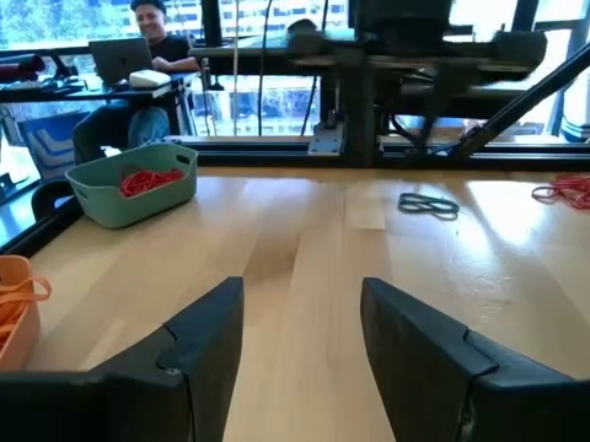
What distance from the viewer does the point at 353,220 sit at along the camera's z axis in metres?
0.46

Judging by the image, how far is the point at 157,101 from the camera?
201.1 cm

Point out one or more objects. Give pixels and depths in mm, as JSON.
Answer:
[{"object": "person", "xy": [171, 49], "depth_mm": 2075}]

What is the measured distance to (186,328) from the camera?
7.1cm

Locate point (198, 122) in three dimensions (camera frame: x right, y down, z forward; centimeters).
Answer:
(-59.9, -61.1, 243.3)

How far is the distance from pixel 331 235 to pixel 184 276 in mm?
161

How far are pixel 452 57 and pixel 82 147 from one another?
232.0 cm

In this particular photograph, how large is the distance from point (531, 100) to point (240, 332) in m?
0.58

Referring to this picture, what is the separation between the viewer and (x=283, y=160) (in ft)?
2.02

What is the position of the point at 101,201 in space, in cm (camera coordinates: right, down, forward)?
(-21.6, -2.1, 43.0)

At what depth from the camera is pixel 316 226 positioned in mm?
453

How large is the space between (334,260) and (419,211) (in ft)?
0.48

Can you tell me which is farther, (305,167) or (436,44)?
(305,167)

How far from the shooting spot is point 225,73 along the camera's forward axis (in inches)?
37.54

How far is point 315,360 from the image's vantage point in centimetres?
28.1

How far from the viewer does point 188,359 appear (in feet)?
0.20

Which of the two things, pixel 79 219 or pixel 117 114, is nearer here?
pixel 79 219

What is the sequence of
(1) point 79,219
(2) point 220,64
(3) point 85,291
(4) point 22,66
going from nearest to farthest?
(3) point 85,291 → (1) point 79,219 → (2) point 220,64 → (4) point 22,66
